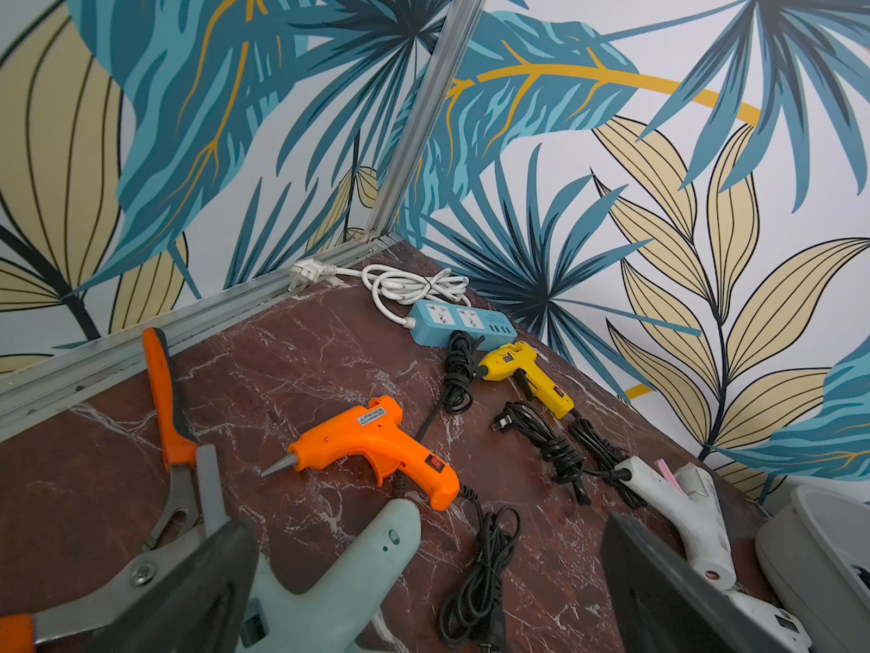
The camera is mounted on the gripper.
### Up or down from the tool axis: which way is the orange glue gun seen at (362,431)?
down

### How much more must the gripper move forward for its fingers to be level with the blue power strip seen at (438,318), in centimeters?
35.0 centimeters

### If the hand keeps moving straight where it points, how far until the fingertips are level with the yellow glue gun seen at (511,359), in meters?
0.345 meters

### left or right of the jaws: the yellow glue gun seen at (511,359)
right

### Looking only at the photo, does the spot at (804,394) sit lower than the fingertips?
no

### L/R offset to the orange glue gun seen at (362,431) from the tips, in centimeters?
left by 5.4 centimeters

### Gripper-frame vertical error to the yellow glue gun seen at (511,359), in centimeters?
down by 16.6 centimeters

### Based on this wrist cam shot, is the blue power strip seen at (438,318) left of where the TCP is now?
no

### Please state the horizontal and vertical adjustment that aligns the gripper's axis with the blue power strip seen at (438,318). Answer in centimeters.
right by 1.3 centimeters; down by 11.3 centimeters

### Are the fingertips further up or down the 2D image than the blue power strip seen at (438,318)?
down

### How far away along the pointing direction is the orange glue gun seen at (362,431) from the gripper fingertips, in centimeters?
16.8 centimeters

